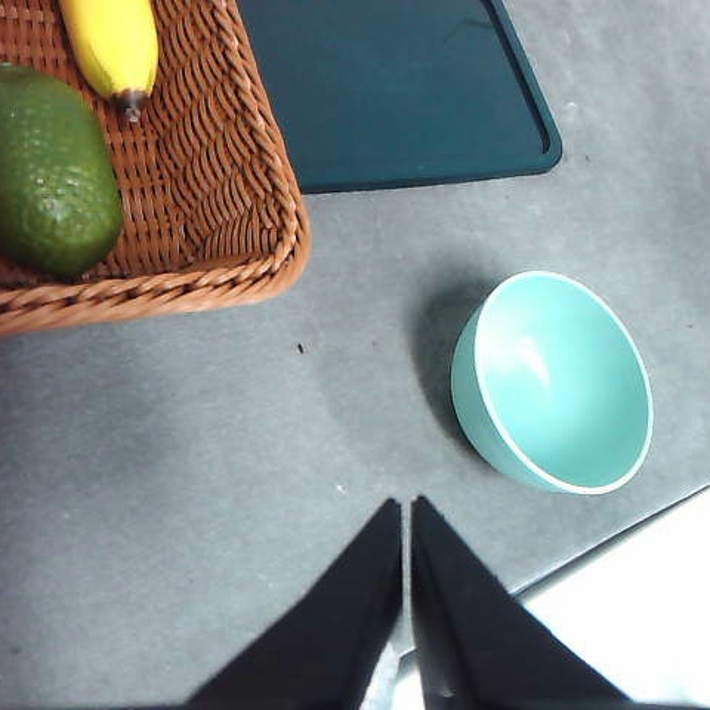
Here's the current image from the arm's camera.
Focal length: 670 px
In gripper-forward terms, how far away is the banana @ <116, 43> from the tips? 21.2cm
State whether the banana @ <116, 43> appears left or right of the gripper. left
